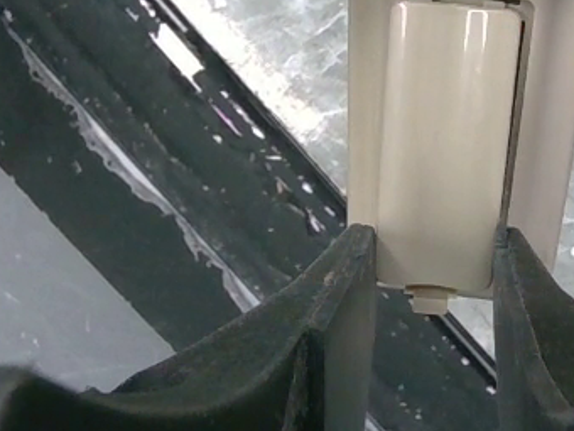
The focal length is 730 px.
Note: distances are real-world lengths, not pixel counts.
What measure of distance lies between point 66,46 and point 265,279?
0.513 feet

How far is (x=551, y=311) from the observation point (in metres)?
0.091

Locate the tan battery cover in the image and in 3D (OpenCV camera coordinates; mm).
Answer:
[449, 139], at (31, -14, 139)

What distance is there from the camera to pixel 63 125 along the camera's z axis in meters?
0.410

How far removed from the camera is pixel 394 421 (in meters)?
0.399

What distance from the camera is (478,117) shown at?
13.6cm

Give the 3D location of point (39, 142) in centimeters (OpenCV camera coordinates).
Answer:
(-12.4, -3.9, 41.5)

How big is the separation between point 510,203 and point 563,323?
6.5 centimetres

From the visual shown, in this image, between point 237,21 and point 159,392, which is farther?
point 237,21

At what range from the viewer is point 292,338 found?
8.9cm

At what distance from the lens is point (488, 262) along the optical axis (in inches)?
5.76

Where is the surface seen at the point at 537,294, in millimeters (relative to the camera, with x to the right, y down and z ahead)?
(34, 11, 97)

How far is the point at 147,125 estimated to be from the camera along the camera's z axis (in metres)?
0.400

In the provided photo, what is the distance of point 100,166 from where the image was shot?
409mm

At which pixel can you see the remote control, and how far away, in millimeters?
[559,80], 136 millimeters

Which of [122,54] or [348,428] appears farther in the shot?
[122,54]

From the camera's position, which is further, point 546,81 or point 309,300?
point 546,81

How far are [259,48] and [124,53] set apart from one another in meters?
0.070

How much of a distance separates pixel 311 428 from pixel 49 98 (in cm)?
35.4
